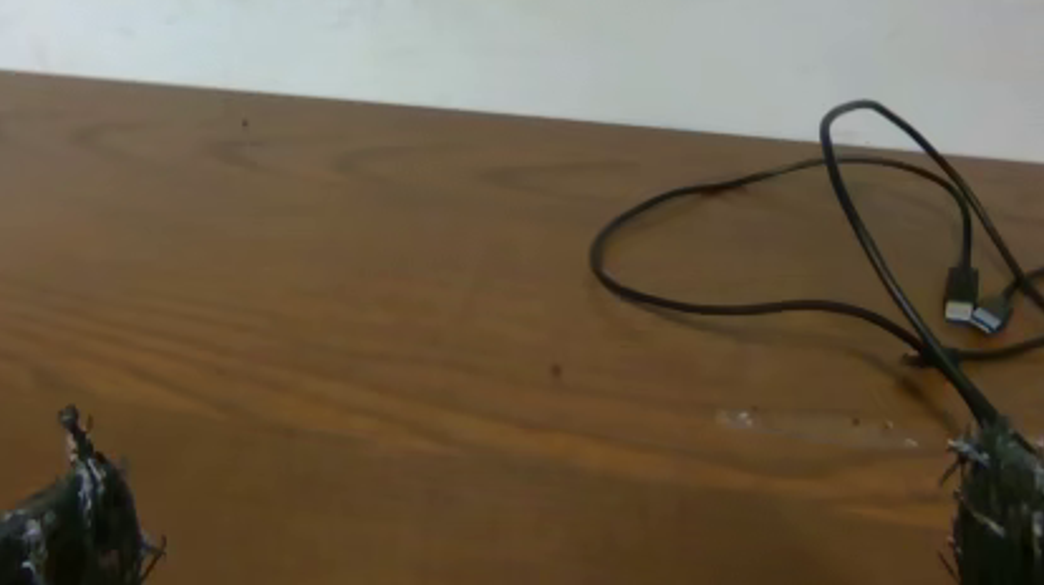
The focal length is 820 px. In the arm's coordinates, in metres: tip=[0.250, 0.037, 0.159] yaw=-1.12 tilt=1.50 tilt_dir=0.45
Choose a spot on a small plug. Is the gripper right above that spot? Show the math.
Small plug: pixel (962, 276)
Where the gripper would land: below the picture
Error right in the picture: about 0.235 m
Error up in the picture: about 0.316 m
Picture right, in the arm's axes = (cos(yaw), sin(yaw)) = (cos(-1.12), sin(-1.12)) = (0.436, -0.900)
Picture up, in the arm's axes = (-sin(yaw), cos(yaw)) = (0.900, 0.436)
Move = error right * picture right + error up * picture up = 0.235 * (0.436, -0.900) + 0.316 * (0.900, 0.436) = (0.387, -0.074) m
Goal = tip + move = (0.250, 0.037) + (0.387, -0.074) = (0.637, -0.037) m
Distance to move = sqrt(0.387^2 + (-0.074)^2) = 0.394 m
Lined up (within 0.02 m)? 0.394 >= 0.02, so no
